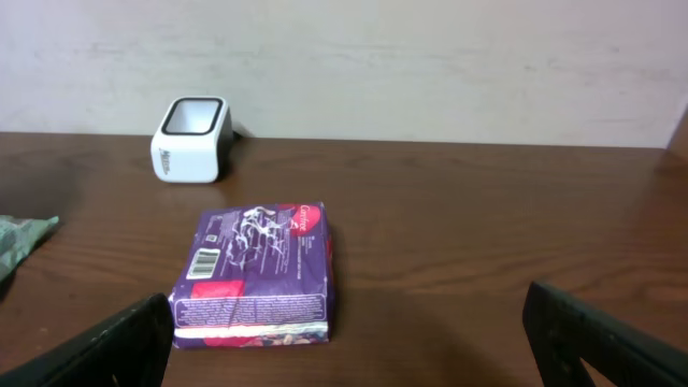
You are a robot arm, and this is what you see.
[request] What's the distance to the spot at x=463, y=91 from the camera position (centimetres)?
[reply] 55.7 centimetres
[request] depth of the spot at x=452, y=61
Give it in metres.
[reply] 0.535 metres
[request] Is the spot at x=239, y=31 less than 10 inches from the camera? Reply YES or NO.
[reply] NO
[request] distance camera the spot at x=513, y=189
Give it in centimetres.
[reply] 46.8 centimetres
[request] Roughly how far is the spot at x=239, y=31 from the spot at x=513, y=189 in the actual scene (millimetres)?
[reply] 456 millimetres
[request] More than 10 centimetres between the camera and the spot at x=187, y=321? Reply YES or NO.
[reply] YES
